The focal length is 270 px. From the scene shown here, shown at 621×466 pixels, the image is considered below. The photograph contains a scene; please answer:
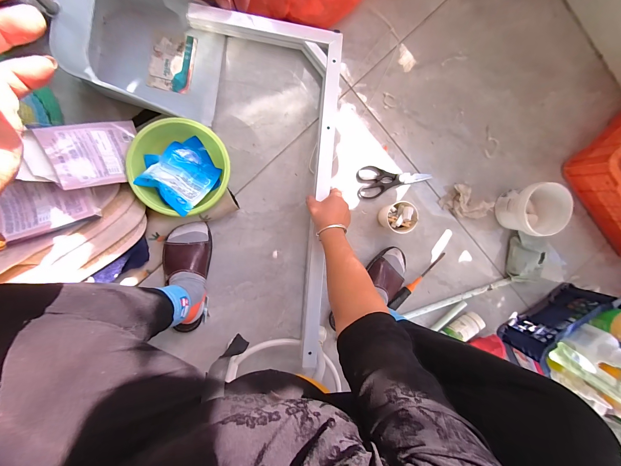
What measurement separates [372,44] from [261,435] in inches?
30.25

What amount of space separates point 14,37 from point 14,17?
0.011 metres

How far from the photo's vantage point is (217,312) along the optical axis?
655mm

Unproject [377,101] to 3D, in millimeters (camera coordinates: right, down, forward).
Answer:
(164, -323, 655)

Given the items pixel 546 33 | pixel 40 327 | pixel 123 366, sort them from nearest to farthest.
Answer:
pixel 40 327 < pixel 123 366 < pixel 546 33

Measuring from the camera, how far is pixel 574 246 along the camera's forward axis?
82.5cm

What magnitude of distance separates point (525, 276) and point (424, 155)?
0.419 m

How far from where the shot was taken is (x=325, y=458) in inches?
7.73

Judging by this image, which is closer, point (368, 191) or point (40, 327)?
point (40, 327)

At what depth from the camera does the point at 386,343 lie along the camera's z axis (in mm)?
310

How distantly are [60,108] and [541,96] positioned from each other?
1.164 metres

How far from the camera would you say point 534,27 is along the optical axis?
26.59 inches

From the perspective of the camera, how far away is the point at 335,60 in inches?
22.99

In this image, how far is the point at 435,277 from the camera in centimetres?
70.6

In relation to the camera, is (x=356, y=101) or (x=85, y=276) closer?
(x=85, y=276)

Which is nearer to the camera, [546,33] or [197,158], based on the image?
[197,158]

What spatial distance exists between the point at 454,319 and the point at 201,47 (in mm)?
895

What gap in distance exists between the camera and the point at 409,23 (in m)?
0.635

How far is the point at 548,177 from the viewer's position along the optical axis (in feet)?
2.294

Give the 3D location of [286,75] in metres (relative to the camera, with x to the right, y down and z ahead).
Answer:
(-0.055, -0.365, 0.618)

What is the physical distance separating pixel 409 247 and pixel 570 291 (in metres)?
0.475

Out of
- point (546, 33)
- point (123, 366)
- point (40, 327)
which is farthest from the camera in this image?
point (546, 33)

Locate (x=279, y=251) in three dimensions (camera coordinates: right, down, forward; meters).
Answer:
(-0.077, 0.045, 0.659)
